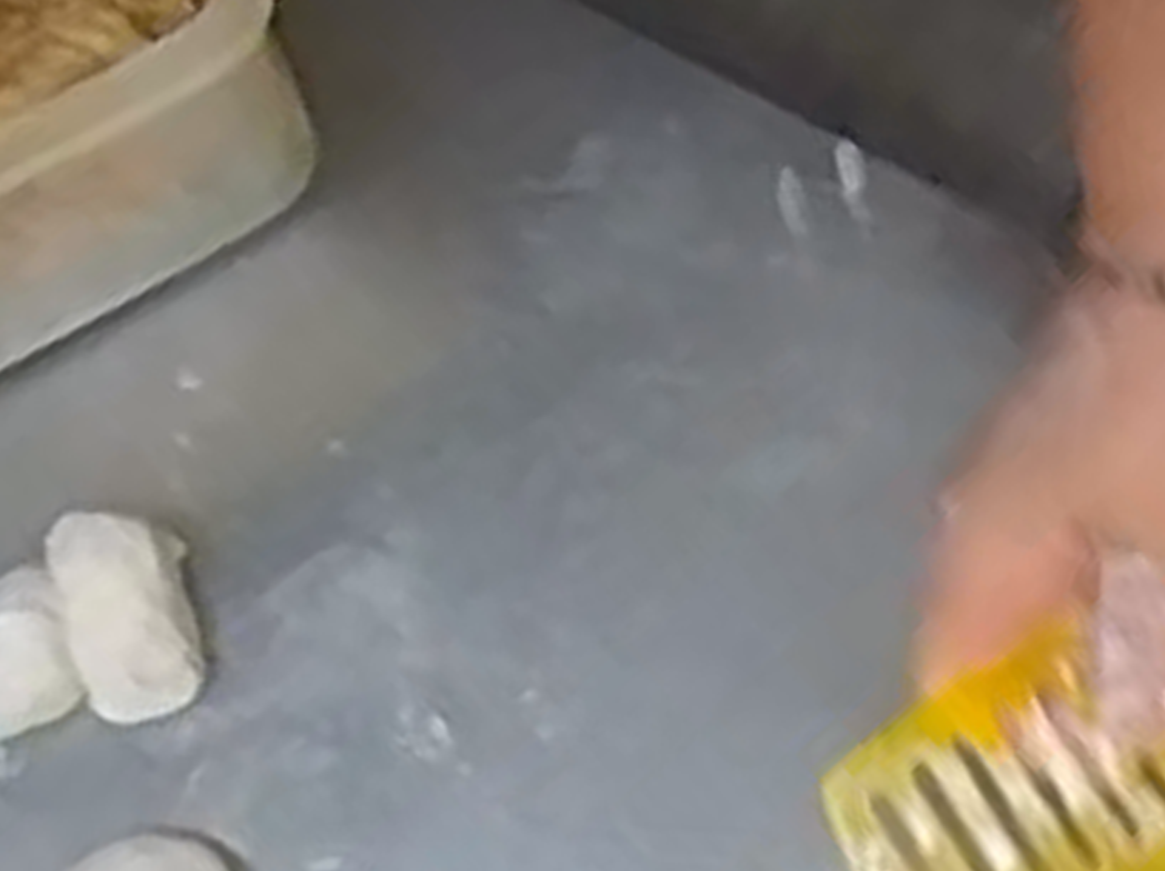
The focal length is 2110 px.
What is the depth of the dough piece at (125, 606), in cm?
48.8
